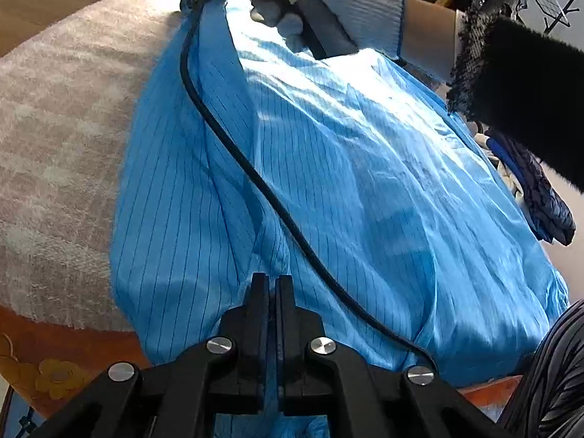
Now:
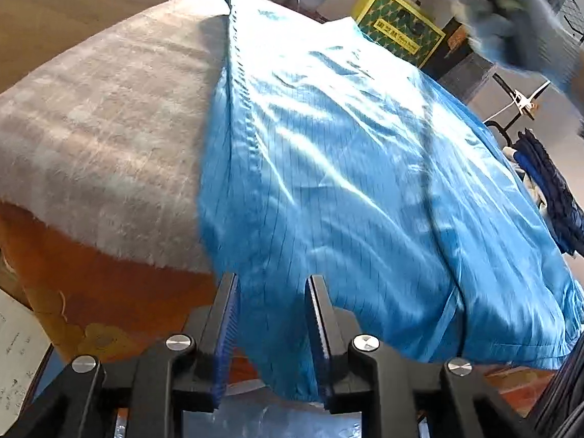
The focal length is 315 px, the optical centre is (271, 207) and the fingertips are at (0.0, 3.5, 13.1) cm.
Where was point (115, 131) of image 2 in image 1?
[21, 167]
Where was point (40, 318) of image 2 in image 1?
out of view
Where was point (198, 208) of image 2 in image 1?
[110, 263]
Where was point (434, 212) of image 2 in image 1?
[404, 229]
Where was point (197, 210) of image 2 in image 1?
[108, 266]
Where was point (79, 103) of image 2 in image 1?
out of view
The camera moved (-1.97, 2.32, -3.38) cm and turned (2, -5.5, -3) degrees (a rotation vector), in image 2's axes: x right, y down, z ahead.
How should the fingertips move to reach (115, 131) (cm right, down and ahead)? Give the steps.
Match in image 1: (21, 167)
Lens distortion: too large to triangulate
Depth by eye ≈ 16.2 cm
Right of the camera ≈ -9.0 cm
Down from the camera ≈ -4.4 cm
From the fingertips = (right, down, depth) - fingertips = (-9.0, -4.4, 16.2) - (0.0, 3.5, 13.1) = (-9.0, -7.9, 3.1) cm
Between the fingers? no
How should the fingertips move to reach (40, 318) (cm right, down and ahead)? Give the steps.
Match in image 1: out of view, so can't triangulate
Depth by eye ≈ 20.3 cm
Right of the camera ≈ -19.7 cm
Down from the camera ≈ 9.5 cm
From the fingertips = (right, down, depth) - fingertips = (-19.7, 9.5, 20.3) - (0.0, 3.5, 13.1) = (-19.7, 6.0, 7.2) cm
Between the fingers? no
